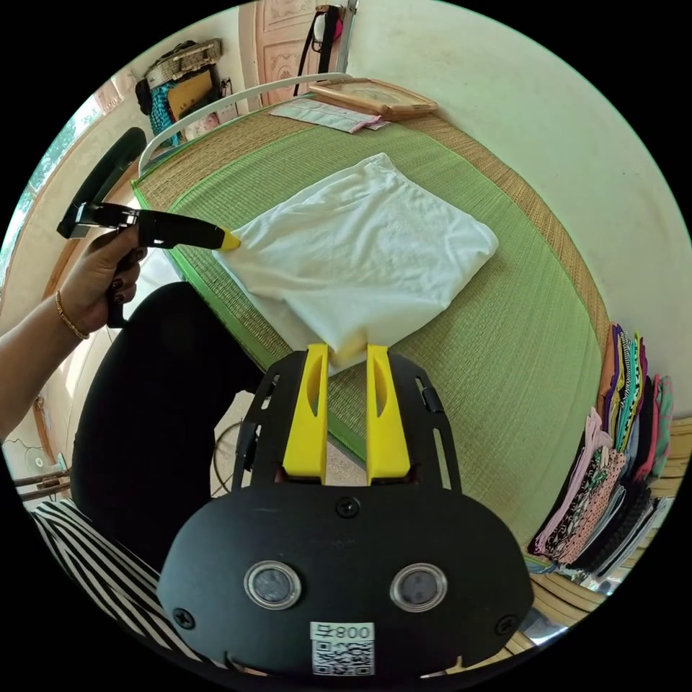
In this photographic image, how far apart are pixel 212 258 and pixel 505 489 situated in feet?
1.974

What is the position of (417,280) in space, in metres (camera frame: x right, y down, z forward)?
(0.096, -0.098, 0.259)

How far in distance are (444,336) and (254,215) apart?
33.7cm

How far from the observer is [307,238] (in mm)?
236

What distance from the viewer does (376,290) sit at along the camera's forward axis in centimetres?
24.1

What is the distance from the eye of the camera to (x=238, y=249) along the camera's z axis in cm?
22.2

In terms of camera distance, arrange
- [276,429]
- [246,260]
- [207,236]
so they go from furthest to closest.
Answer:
1. [246,260]
2. [207,236]
3. [276,429]

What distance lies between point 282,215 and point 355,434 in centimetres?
29.4

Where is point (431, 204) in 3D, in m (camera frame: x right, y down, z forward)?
(0.149, -0.261, 0.283)

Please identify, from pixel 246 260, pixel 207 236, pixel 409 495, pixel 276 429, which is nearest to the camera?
pixel 409 495

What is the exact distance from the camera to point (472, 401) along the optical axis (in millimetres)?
249

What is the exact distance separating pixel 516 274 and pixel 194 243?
514mm

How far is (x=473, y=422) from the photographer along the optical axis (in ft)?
0.804

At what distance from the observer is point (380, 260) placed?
0.819 ft

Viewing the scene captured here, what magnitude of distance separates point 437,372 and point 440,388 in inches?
0.87

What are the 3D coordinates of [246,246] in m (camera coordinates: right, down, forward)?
(-0.132, -0.138, 0.224)

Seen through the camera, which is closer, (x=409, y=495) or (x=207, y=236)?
(x=409, y=495)

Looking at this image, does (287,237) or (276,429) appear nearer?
(276,429)

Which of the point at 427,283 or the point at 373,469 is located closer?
the point at 373,469

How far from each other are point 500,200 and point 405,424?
1.893 feet

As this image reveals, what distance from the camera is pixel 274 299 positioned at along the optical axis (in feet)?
0.720

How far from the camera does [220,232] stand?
0.613 ft

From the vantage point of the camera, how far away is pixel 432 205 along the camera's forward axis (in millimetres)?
284
